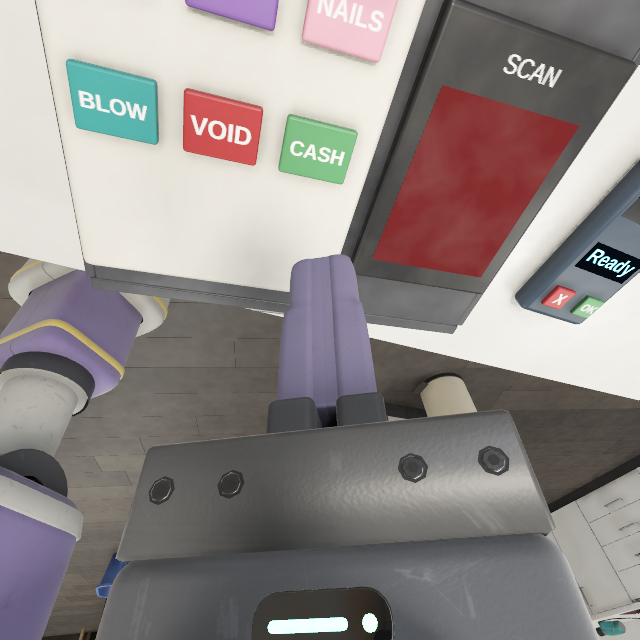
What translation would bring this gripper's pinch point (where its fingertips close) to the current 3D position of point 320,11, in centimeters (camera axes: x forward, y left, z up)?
(6.0, 0.1, 13.9)

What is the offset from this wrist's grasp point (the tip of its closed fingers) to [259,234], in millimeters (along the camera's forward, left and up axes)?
(150, 46, 48)

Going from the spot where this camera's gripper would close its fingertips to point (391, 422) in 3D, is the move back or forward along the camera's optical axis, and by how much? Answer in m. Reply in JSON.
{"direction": "back", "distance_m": 0.060}

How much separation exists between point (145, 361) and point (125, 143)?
1.72m

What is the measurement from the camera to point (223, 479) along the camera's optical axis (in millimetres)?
67

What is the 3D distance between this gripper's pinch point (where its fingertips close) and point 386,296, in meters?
0.24

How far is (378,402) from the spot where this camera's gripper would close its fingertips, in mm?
59

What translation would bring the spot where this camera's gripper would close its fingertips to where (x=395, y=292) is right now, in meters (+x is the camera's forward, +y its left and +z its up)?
(0.232, -0.070, 0.011)

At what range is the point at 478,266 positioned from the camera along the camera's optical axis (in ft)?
1.10

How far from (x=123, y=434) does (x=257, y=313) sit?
1208 millimetres

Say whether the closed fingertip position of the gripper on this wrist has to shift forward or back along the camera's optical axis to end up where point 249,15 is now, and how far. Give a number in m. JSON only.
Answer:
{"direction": "forward", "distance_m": 0.059}

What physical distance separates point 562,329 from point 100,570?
4.68 meters

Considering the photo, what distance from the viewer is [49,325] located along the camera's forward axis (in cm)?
53.1

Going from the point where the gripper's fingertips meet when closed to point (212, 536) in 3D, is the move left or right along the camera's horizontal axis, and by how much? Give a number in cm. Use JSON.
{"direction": "left", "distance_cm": 1.9}

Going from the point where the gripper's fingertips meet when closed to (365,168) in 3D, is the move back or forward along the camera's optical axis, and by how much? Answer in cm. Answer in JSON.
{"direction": "forward", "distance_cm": 12.4}

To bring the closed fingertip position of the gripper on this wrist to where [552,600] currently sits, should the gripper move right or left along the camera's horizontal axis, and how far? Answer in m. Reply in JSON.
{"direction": "right", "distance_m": 0.028}

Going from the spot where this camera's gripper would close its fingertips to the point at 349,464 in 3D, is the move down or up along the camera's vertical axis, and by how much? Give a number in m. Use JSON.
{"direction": "down", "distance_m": 0.040}

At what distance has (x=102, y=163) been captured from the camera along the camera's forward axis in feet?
0.77

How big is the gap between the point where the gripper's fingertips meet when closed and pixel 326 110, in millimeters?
147

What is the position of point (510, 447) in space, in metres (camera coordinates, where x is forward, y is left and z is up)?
(0.063, -0.031, -0.021)
